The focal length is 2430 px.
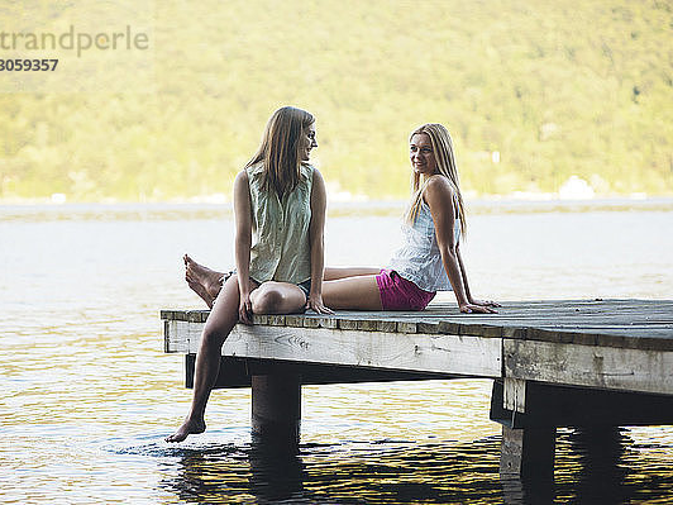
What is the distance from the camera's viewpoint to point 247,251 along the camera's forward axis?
13.4m

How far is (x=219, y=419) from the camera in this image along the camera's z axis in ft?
58.8

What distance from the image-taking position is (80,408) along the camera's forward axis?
19.1 metres

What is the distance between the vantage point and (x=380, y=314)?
13.5 m

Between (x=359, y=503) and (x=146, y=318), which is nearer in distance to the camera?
(x=359, y=503)

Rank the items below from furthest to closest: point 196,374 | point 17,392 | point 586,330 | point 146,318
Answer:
point 146,318, point 17,392, point 196,374, point 586,330

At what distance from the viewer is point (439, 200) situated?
1362 cm

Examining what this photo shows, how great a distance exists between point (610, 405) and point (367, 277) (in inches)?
87.5

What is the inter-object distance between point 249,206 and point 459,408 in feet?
18.0

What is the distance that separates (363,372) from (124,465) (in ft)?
6.38

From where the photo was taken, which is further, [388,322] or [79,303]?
[79,303]

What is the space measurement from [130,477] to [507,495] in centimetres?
230

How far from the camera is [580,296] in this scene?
140ft

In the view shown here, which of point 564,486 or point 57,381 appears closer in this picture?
point 564,486

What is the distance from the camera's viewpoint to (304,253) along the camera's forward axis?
13.6 metres

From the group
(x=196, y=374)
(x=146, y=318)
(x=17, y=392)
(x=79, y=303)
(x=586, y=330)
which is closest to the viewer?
(x=586, y=330)

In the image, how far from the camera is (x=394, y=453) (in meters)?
15.0

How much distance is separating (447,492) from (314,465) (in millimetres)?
1601

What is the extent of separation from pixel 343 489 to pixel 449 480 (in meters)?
0.67

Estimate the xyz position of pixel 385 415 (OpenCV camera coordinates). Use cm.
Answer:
(36, 121, 1795)

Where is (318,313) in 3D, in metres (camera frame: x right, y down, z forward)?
(-0.10, 0.34, 13.51)

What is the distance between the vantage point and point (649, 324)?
1206cm

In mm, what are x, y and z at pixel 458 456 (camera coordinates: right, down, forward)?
(744, 1241, 14792)
